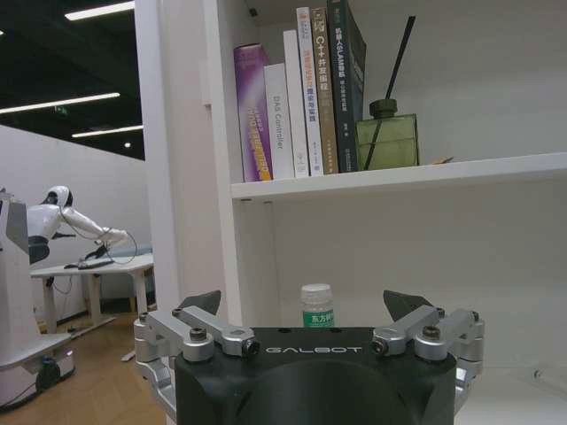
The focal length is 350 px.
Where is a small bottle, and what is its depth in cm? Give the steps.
Pixel: (317, 313)
Opposite edges: (302, 307), (332, 304)
Size in pixels = √((332 - 302)² + (307 - 304)²) = 30 px
Physical size ≈ 3.9 cm
Depth = focal length × physical size / size in pixels = 350 × 3.9 / 30 = 45.5 cm
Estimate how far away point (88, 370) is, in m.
2.572
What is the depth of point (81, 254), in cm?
395.8
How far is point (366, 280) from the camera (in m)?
0.650
